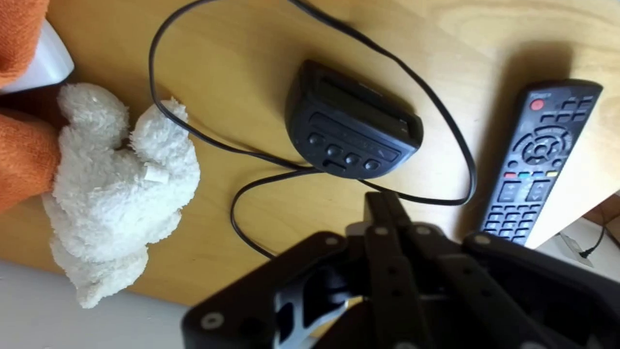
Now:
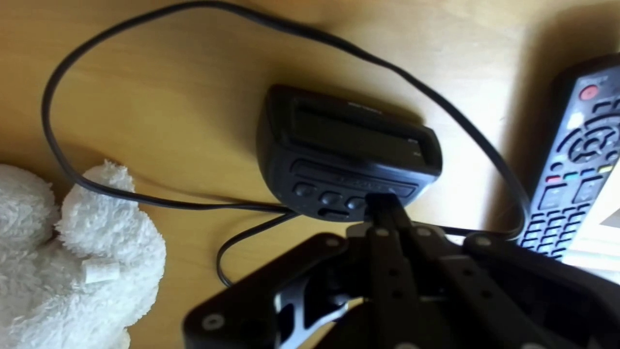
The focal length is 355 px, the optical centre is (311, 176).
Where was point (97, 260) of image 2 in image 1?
[155, 164]
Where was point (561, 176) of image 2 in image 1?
[516, 174]
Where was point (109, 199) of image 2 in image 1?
[171, 123]
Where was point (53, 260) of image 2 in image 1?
[123, 158]
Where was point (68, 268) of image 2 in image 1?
[133, 166]
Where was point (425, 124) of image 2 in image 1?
[414, 112]
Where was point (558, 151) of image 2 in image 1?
[514, 150]
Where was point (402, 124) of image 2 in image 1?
[396, 108]
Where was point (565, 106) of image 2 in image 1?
[520, 113]
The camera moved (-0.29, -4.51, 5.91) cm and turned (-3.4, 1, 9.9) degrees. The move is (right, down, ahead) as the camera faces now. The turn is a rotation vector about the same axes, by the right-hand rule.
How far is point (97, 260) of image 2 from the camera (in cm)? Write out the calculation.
Same point in image 1: (155, 164)
Lens distortion: small
Corrected for the turn = (155, 164) rotated by (3.4, -1, -9.9) degrees = (146, 171)
Disparity in y = 171 - 260 = -89 px
Pixels from centre = 171 - 176 = -5 px
Depth = (focal length × move down - pixels from centre × move ahead) / disparity = (355 × (-4.51) - (-5) × 5.91) / (-89) = (-1601.05 - (-29.55)) / (-89) = -1571.5 / (-89) = 17.7 cm
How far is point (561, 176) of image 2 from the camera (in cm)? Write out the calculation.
Same point in image 1: (516, 174)
Lens distortion: small
Corrected for the turn = (516, 174) rotated by (3.4, -1, -9.9) degrees = (504, 119)
Disparity in x = 504 - 561 = -57 px
Pixels from centre = 504 - 311 = 193 px
Depth = (focal length × move right - pixels from centre × move ahead) / disparity = (355 × (-0.29) - 193 × 5.91) / (-57) = (-102.95 - 1140.63) / (-57) = -1243.58 / (-57) = 21.8 cm
